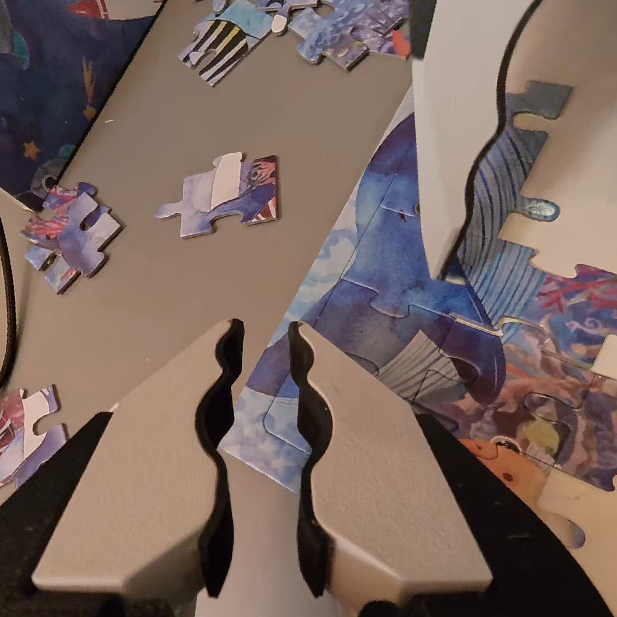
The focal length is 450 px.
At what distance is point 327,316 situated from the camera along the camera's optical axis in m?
0.181

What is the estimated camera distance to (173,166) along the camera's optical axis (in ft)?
0.764

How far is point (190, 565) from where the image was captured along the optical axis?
61mm

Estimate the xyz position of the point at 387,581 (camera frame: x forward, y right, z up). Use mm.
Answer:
(60, 11, -40)

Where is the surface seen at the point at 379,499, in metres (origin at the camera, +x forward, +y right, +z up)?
(0.074, 0.012, -0.034)

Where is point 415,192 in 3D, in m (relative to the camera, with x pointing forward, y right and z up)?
(0.195, 0.041, 0.044)

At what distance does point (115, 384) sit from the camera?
0.624 ft

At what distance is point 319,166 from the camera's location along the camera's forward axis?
212mm

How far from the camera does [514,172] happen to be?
18.8 cm

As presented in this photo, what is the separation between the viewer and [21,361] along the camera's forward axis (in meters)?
0.207

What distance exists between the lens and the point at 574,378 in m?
0.153

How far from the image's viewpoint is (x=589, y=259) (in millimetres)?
169
